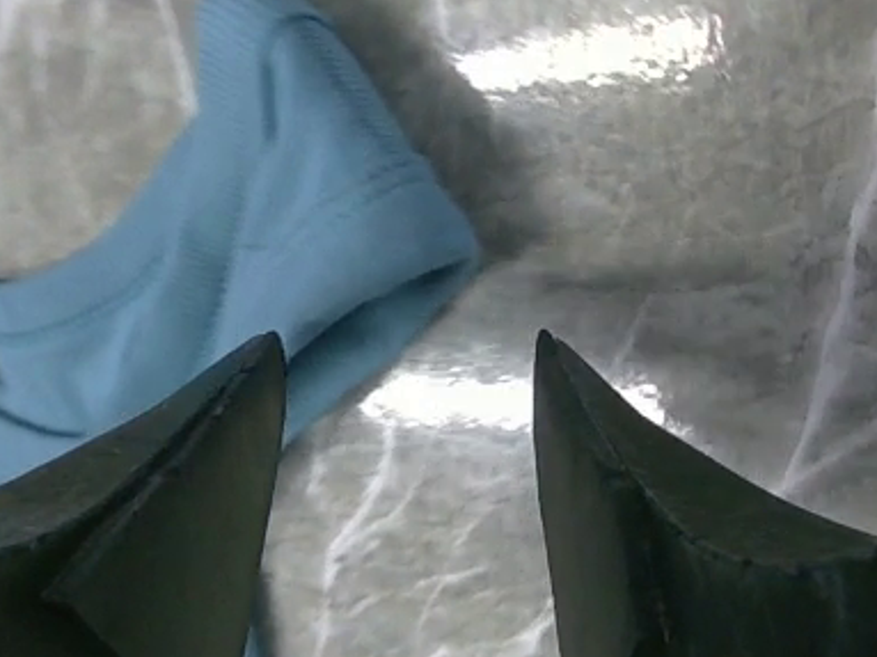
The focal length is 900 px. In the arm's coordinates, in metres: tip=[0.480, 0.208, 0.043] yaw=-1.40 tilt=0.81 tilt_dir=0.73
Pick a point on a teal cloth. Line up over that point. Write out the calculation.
Teal cloth: at (294, 218)
Spot straight below the gripper: (483, 315)
Offset right in the picture ≈ -0.030 m
Offset up in the picture ≈ 0.020 m
Picture right, in the arm's axes = (cos(yaw), sin(yaw)) = (cos(-1.40), sin(-1.40)) = (0.170, -0.985)
Picture up, in the arm's axes = (-sin(yaw), cos(yaw)) = (0.985, 0.170)
Move = offset right * picture right + offset up * picture up = -0.030 * (0.170, -0.985) + 0.020 * (0.985, 0.170) = (0.015, 0.033) m
New position = tip + move = (0.480, 0.208) + (0.015, 0.033) = (0.495, 0.241) m
Distance to move = sqrt(0.015^2 + 0.033^2) = 0.036 m
Lined up already (within 0.02 m)? 0.036 >= 0.02, so no
